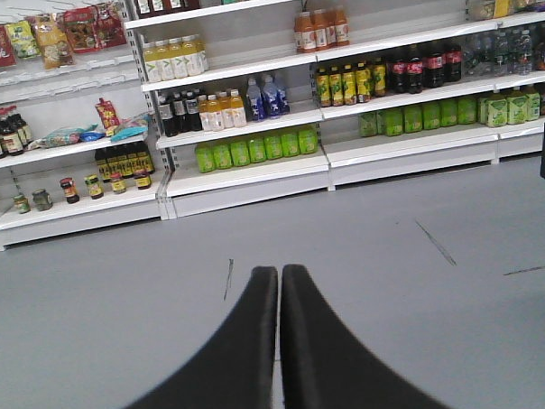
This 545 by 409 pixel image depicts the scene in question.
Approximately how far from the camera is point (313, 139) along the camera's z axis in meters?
2.514

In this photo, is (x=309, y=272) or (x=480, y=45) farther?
(x=480, y=45)

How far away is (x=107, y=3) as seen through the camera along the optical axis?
2.347 metres

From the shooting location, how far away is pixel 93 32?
2.400 metres

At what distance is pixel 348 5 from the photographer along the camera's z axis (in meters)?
2.419

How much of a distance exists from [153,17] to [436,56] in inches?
57.40

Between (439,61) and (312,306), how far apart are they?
8.293ft

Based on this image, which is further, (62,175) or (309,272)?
(62,175)

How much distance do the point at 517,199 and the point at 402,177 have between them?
586 millimetres

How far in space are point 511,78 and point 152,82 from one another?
1865 millimetres

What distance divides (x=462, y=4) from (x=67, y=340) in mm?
2538

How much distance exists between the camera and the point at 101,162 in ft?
8.523

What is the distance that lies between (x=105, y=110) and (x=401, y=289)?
1.884m

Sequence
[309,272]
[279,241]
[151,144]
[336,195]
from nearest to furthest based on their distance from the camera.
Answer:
1. [309,272]
2. [279,241]
3. [336,195]
4. [151,144]

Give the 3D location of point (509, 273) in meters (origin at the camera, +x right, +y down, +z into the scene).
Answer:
(0.826, 0.239, 1.573)

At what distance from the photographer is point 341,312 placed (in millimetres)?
1535

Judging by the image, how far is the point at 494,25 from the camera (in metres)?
2.187

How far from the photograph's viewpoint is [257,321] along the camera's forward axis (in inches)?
3.45

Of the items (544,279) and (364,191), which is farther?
(364,191)

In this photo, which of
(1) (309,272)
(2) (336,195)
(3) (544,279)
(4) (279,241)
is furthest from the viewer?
(2) (336,195)

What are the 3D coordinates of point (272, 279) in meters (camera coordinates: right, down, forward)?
(0.000, 0.018, 0.107)

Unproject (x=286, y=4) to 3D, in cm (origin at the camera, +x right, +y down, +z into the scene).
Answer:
(7.6, -109.6, 240.8)

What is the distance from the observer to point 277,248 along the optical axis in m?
1.985
